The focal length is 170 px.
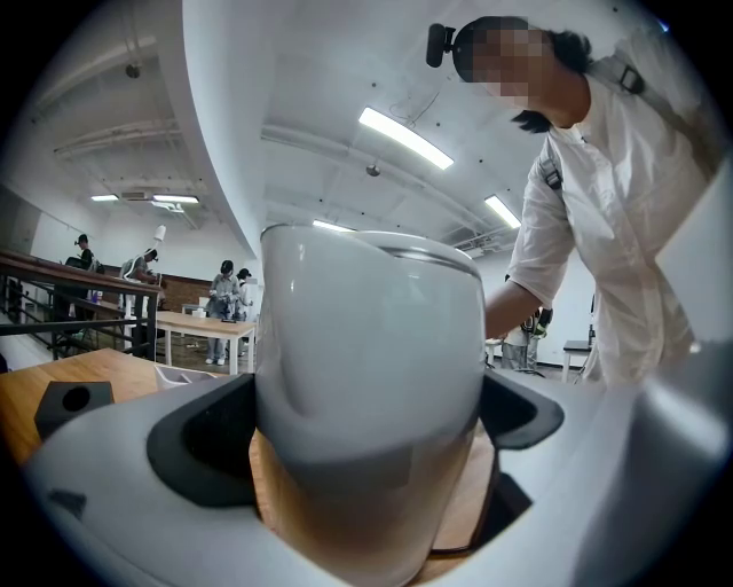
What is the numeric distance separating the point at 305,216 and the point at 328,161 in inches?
73.70

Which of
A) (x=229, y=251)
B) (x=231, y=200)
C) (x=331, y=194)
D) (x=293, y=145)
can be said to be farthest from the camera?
(x=229, y=251)

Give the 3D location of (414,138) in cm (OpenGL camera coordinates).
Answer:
(48.4, 165.6, -145.6)

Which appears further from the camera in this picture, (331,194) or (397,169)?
(331,194)

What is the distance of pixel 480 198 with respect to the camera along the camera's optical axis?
317.9 centimetres

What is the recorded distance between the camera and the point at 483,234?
3648mm

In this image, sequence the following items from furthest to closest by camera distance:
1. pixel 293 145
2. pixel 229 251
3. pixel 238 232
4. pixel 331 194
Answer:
pixel 229 251 → pixel 331 194 → pixel 238 232 → pixel 293 145

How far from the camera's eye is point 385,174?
2.74 metres

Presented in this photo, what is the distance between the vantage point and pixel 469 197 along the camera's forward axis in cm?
322.6

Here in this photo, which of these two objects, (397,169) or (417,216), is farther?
(417,216)

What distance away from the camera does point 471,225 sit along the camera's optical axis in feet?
12.47

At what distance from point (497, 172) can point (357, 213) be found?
320.0cm

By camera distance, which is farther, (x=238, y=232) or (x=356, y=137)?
(x=238, y=232)

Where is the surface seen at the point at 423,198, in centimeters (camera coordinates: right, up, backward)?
(108.9, 188.1, -314.0)

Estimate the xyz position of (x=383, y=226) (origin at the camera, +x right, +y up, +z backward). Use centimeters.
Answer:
(40.1, 186.1, -466.6)

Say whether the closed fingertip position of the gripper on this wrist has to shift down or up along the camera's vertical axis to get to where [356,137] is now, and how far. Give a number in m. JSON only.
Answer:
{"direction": "up", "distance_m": 2.441}

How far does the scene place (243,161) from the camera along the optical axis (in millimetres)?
1664

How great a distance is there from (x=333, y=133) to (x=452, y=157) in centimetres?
200.6

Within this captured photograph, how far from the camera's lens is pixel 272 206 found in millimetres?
3693

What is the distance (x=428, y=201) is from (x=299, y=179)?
8.738 ft

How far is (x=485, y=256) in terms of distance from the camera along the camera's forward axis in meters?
4.46

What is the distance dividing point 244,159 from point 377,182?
7.665 ft

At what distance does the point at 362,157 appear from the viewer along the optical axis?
243.9 centimetres

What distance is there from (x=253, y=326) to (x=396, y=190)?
347.1cm

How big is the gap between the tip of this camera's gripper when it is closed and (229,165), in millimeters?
2504

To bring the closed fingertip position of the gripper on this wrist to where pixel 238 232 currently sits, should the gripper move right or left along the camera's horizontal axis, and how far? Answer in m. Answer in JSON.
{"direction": "left", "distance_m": 2.261}

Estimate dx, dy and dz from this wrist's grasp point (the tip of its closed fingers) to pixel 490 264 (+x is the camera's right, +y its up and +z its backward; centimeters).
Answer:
(342.7, 85.4, -415.2)
